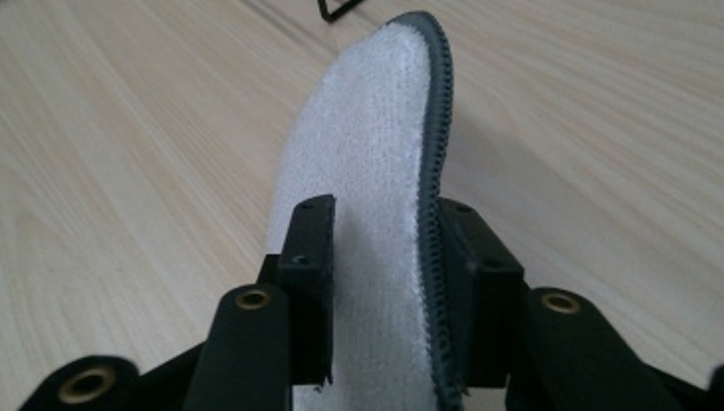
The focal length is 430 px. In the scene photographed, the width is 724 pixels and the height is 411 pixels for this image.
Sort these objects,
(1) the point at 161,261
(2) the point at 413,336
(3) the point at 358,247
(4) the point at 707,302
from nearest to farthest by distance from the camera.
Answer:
(2) the point at 413,336 < (3) the point at 358,247 < (4) the point at 707,302 < (1) the point at 161,261

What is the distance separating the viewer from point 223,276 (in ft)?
0.57

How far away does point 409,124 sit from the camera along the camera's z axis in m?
0.10

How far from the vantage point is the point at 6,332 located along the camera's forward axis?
0.17m

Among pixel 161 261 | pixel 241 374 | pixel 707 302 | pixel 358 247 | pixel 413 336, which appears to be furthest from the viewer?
pixel 161 261

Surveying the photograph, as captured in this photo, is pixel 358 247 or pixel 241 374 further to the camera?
pixel 358 247

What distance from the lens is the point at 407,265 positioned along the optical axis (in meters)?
0.09

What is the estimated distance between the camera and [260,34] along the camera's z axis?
234 mm

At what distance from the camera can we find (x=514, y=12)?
8.64 inches

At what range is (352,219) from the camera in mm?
113

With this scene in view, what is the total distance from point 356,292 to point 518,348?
0.04 metres

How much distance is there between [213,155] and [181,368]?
15.1cm

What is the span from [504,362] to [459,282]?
0.01 metres

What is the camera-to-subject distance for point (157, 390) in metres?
0.06

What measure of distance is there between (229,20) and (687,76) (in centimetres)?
22.8

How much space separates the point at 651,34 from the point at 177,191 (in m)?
0.23

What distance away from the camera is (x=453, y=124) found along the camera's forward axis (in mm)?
194

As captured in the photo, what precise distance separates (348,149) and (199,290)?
90mm

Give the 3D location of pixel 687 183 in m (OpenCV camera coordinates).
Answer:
(0.123, -0.008, 0.170)

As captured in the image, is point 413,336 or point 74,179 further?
point 74,179

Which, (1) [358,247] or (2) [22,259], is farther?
(2) [22,259]

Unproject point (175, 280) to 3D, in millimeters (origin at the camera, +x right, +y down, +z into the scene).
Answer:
(-77, 31, 174)

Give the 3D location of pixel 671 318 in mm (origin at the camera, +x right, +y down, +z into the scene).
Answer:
(103, 38, 150)
